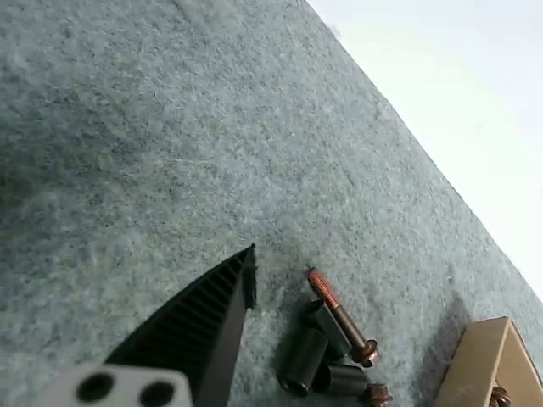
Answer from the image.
Input: what is distance of the point at (450,334) to the camera
Use cm. Format: JSON
Output: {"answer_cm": 36.8}
Input: what is distance of the point at (506,249) to the camera
Use cm. Format: JSON
Output: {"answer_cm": 55.8}
Input: what is distance of the point at (243,373) to the camera
Use cm. Format: JSON
Output: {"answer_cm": 19.8}
Input: what is distance of the point at (308,158) to the camera
Use cm. Format: JSON
Output: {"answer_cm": 30.7}
Input: what is distance of the point at (517,52) to the camera
Use cm. Format: JSON
Output: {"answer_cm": 37.9}
Input: what is distance of the point at (356,301) to the camera
Use cm. Format: JSON
Output: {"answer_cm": 28.5}
Input: The point at (356,301) and the point at (517,52): distance (cm)? Format: JSON
Output: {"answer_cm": 30.2}
